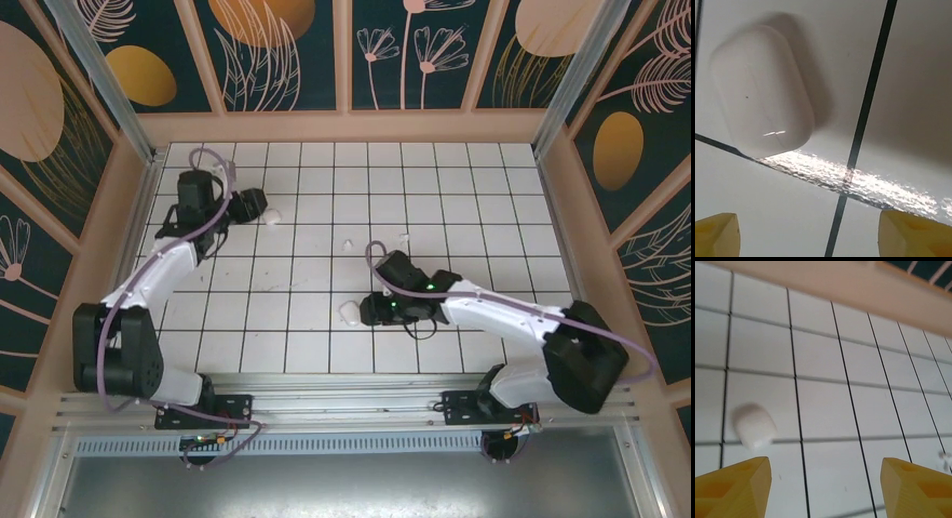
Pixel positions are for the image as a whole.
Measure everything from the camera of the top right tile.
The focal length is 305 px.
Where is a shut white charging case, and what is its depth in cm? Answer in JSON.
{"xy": [762, 91], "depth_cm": 13.9}
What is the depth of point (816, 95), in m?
0.146
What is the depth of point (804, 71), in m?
0.146
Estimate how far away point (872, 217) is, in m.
0.146
